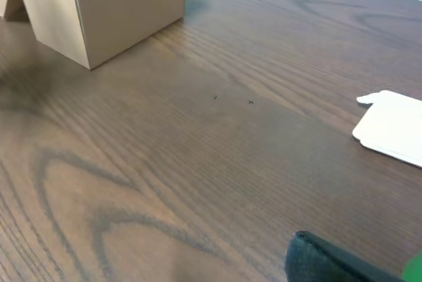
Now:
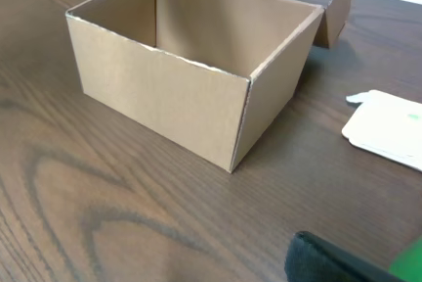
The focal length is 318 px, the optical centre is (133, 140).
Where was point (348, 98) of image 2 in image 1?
[359, 99]
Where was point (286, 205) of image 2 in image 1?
[296, 207]
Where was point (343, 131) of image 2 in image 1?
[353, 133]
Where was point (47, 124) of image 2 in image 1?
[56, 126]
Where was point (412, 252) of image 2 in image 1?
out of view
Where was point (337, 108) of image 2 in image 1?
[348, 109]
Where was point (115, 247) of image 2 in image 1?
[124, 248]
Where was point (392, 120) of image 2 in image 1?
[404, 121]
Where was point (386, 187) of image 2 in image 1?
[398, 189]
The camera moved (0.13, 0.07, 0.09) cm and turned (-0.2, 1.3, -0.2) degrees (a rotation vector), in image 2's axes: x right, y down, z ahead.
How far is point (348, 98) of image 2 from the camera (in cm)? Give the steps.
Same point in image 1: (359, 99)
Lens distortion: small
Corrected for the turn = (359, 99) rotated by (0.2, -1.3, 0.2) degrees = (349, 99)
Shift in x = 349 - 348 = 1 px, too small to triangulate
Depth ≈ 32.4 cm
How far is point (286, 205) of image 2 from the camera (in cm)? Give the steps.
Same point in image 1: (296, 207)
Lens distortion: small
Corrected for the turn = (296, 207) rotated by (0.2, -1.3, 0.2) degrees = (287, 206)
Shift in x = 287 - 286 = 1 px, too small to triangulate
Depth ≈ 25.3 cm
